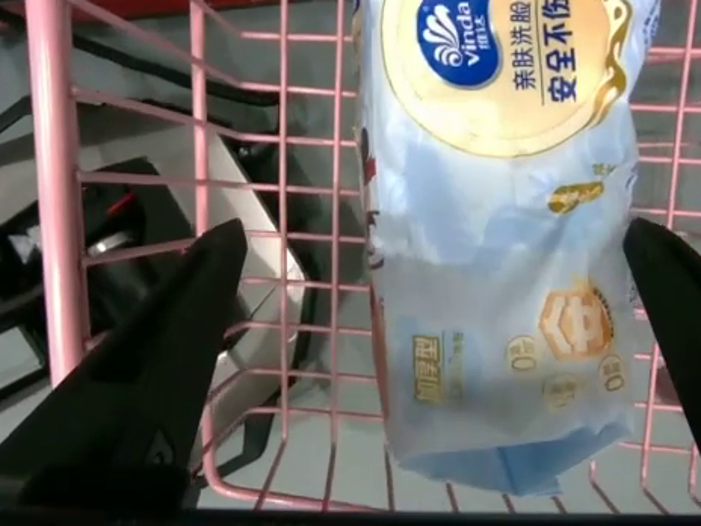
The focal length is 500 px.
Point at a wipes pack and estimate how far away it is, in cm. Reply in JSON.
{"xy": [500, 254], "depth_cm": 13.1}
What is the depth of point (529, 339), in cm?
13.0
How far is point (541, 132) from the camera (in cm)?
13.1
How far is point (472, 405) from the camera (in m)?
0.132
